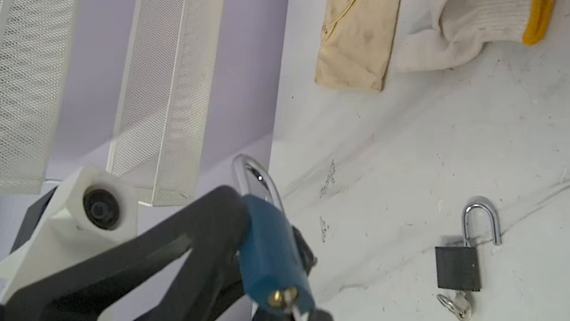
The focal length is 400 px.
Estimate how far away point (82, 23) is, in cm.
55.4
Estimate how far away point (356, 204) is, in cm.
42.2
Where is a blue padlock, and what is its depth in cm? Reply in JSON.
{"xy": [276, 284], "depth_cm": 10.1}
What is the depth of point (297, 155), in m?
0.554
